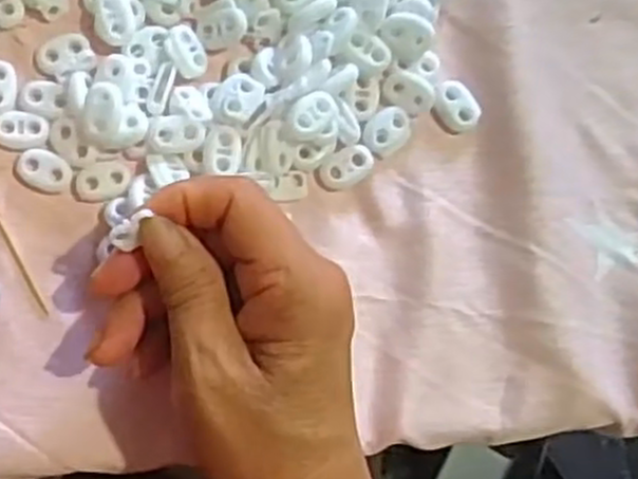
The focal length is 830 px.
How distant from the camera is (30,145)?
1.045ft

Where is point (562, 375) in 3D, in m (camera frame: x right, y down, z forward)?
(0.096, 0.055, 0.362)

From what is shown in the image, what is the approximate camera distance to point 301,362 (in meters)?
0.268

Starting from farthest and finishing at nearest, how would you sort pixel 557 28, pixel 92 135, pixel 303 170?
pixel 557 28, pixel 303 170, pixel 92 135

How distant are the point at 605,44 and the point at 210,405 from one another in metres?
0.246

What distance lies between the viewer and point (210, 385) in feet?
0.868

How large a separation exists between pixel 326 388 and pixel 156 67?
5.87 inches

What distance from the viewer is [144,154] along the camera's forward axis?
1.082ft

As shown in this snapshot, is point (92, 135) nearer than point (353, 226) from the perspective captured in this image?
Yes

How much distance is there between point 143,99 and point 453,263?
144 millimetres

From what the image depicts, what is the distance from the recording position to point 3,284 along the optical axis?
0.311 m

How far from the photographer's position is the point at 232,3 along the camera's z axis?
1.117 feet

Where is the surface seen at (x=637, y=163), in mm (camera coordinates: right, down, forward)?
(132, -32, 385)

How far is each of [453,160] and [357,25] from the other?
0.228 ft

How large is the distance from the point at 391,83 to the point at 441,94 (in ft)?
0.072

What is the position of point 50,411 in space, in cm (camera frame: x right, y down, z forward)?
(-10.4, 6.7, 31.0)

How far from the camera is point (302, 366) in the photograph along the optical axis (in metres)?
0.268

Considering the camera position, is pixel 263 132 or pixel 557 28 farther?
pixel 557 28

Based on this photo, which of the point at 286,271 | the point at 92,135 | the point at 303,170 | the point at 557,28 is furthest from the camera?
the point at 557,28

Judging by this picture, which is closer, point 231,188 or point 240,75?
point 231,188

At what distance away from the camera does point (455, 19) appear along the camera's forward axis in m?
0.376

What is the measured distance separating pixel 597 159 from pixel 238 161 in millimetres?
157

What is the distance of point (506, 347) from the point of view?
36.1cm
